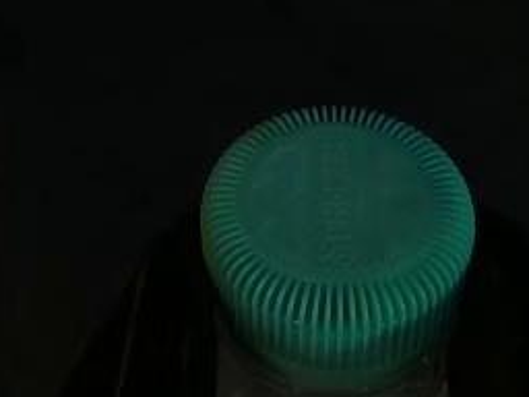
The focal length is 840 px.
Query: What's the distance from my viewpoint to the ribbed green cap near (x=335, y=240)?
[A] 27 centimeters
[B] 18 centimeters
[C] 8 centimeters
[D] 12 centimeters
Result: [C] 8 centimeters
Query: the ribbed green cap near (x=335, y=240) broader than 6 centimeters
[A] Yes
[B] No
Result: [B] No
